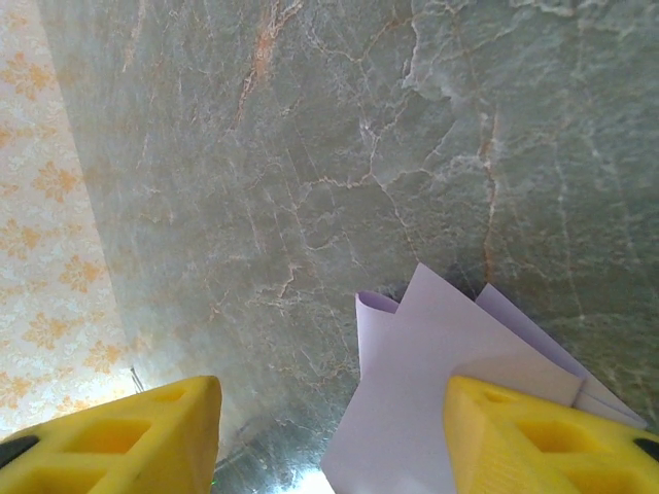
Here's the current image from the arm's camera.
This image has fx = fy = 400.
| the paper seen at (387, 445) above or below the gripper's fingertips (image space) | below |
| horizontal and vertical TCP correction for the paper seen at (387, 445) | 1.5 centimetres right; 2.9 centimetres down |
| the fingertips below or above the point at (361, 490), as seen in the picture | above |
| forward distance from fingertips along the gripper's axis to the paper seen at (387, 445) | 0.9 centimetres |
